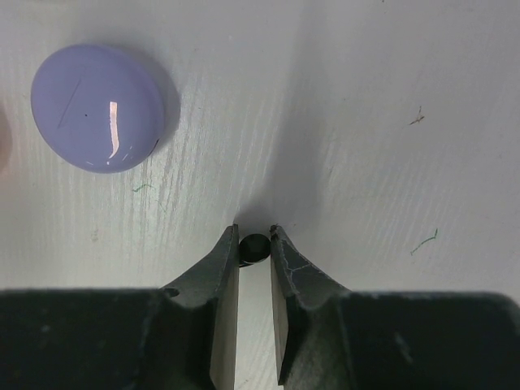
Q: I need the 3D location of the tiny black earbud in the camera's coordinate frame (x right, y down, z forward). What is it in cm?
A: (-0.2, 2.5, 14.9)
